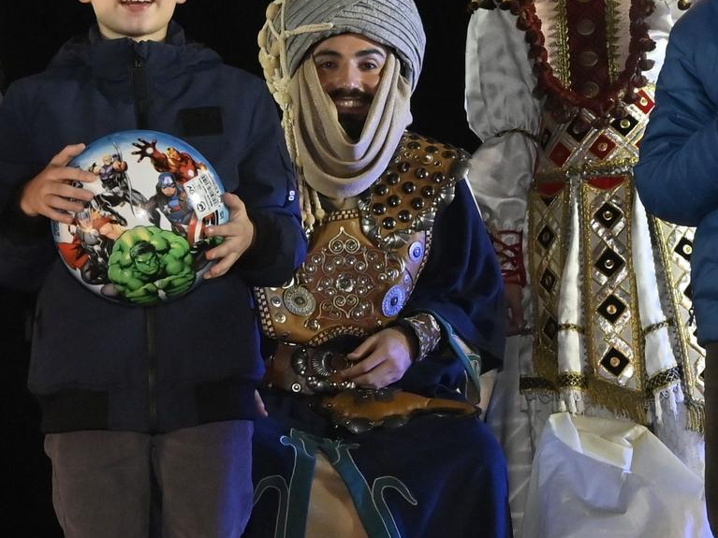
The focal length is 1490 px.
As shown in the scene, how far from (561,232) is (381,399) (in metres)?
0.62

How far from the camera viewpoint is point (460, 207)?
309cm

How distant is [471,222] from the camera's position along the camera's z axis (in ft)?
10.1

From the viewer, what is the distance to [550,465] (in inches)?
120

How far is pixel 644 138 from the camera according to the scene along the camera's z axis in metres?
2.49

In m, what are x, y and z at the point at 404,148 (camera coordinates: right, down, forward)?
(0.09, -0.25, 3.13)

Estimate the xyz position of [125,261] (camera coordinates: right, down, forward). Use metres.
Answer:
(-0.33, -0.01, 2.08)

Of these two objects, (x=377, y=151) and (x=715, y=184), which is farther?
(x=377, y=151)

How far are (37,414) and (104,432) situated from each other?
185cm

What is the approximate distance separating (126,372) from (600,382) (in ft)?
4.28

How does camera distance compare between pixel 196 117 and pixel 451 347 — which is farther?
pixel 451 347

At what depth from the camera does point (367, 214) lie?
9.97ft

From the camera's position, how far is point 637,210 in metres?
3.18

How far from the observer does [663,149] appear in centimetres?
244

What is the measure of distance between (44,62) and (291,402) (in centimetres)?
146

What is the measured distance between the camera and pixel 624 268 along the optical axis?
3.18m

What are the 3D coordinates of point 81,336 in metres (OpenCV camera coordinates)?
(-0.41, 0.10, 2.21)

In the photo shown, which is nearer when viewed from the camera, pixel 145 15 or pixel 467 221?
pixel 145 15

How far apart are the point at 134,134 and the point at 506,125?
1375mm

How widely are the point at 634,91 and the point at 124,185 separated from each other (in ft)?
4.90

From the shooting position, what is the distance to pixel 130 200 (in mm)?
2071
